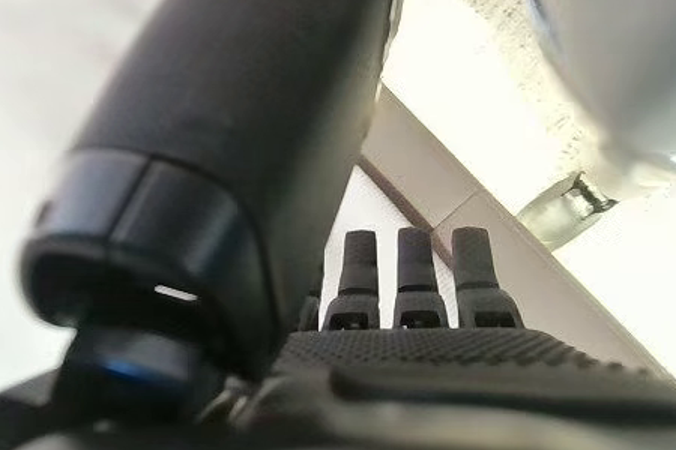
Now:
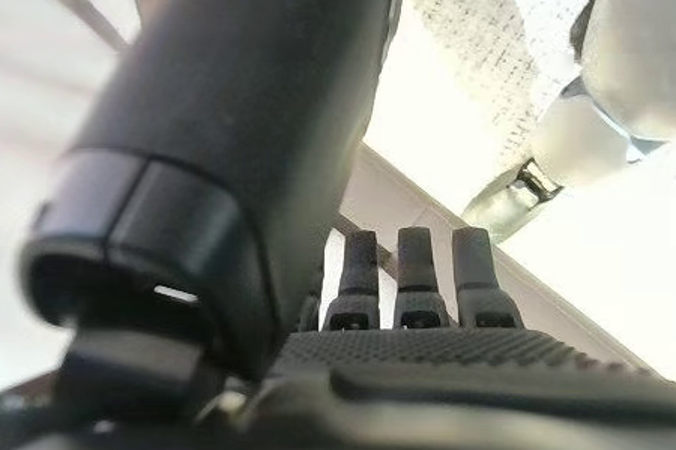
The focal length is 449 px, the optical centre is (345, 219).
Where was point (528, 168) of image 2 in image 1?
[581, 178]
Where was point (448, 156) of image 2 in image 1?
[507, 157]
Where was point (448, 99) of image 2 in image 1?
[516, 101]
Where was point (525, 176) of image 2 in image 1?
[580, 185]
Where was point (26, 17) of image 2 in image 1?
out of view
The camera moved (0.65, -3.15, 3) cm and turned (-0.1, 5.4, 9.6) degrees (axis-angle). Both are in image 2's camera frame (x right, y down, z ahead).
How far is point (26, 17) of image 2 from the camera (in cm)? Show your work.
Same point in image 1: out of view, so can't triangulate
Estimated depth ≈ 43.9 cm
